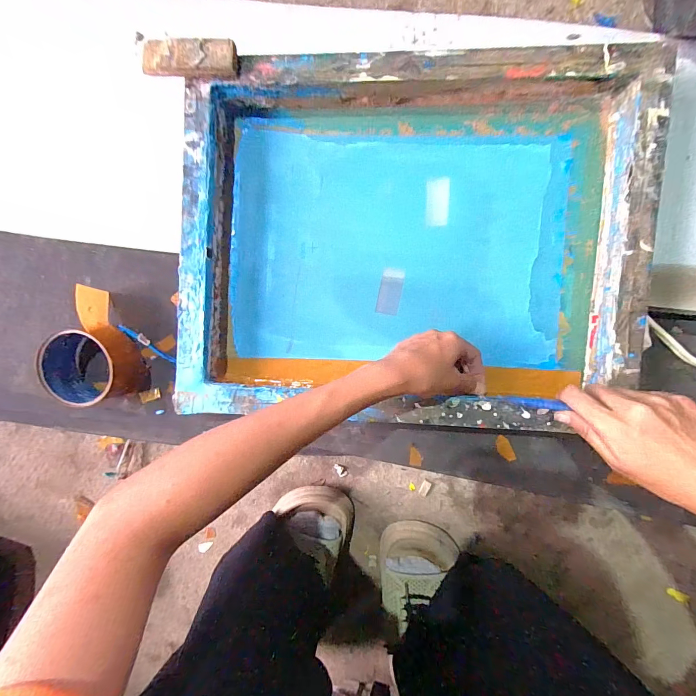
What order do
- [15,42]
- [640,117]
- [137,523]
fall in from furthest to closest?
[15,42], [640,117], [137,523]

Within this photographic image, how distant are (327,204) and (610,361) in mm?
326

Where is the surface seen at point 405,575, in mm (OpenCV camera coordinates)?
(71, 283, 426)

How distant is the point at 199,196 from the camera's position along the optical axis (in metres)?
0.35

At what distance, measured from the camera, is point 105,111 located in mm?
646

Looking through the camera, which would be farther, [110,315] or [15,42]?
[15,42]

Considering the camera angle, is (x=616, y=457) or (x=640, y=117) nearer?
(x=616, y=457)

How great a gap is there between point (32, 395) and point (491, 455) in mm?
557

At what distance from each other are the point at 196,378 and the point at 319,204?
9.01 inches

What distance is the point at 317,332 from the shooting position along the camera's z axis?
15.16 inches

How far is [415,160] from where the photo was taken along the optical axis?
0.37 m

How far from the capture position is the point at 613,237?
333 millimetres

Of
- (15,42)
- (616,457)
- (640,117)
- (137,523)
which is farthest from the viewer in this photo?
(15,42)

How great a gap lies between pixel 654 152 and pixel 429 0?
310 millimetres

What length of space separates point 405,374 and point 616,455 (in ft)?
0.56

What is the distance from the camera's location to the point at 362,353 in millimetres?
384

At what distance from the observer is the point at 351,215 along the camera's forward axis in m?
0.38

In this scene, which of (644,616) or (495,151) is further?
(644,616)

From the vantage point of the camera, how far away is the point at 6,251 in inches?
15.75

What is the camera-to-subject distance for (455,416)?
0.34 meters

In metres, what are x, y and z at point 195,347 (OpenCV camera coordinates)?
(-0.158, -0.001, 0.355)

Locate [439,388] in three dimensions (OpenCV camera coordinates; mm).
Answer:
(79, 35, 296)

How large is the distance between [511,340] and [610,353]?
0.284ft
